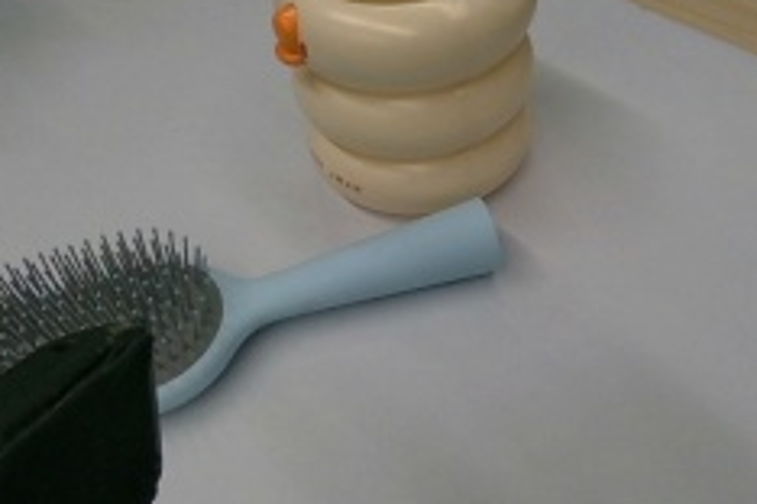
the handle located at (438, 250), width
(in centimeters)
2.3 cm
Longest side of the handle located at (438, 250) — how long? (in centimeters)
9.8 cm
